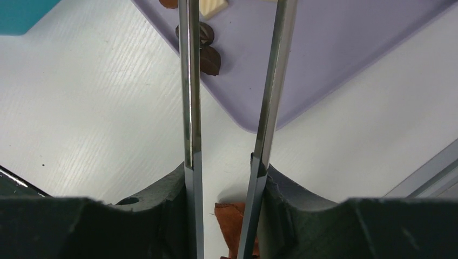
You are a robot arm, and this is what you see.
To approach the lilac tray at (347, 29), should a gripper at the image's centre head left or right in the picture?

right

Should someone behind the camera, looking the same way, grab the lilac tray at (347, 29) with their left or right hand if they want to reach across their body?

left

